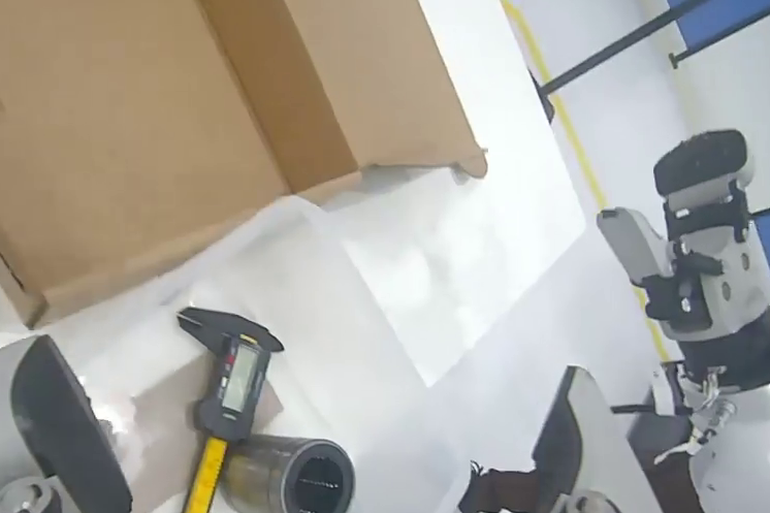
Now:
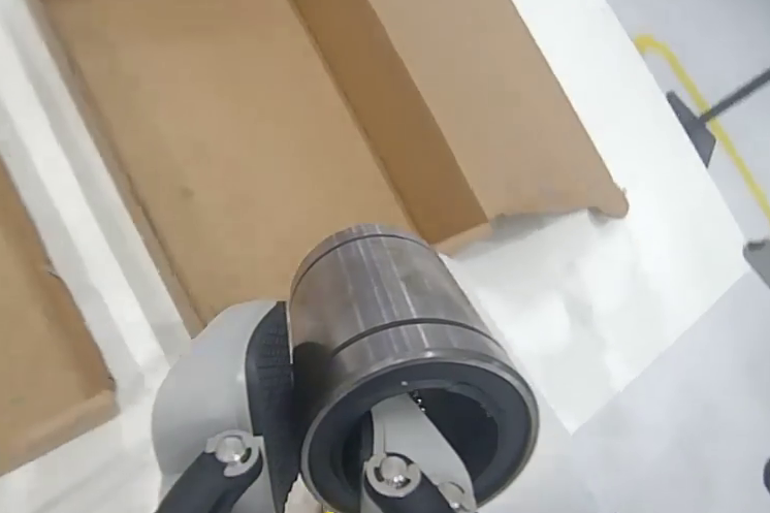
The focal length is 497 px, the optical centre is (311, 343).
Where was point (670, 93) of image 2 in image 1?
[525, 59]
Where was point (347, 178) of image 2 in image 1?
[205, 107]
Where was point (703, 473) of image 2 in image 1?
[526, 410]
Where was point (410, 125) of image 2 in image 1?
[278, 52]
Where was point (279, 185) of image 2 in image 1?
[121, 107]
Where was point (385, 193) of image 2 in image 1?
[248, 130]
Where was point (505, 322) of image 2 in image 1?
[369, 278]
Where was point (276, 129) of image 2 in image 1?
[118, 37]
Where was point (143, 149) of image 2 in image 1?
out of view
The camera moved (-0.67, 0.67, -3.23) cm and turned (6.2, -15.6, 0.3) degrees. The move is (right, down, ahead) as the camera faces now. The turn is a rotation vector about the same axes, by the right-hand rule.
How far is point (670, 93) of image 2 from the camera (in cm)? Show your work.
Match in image 1: (525, 59)
Lens distortion: too large to triangulate
Estimated depth: about 195.9 cm
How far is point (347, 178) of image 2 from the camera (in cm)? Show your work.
Match in image 1: (205, 107)
Lens distortion: small
Without the rotation = (205, 107) rotated by (-6.2, 15.6, -0.3) degrees = (343, 174)
Disparity in x = 343 - 347 = -4 px, too small to triangulate
Estimated depth: about 38.5 cm
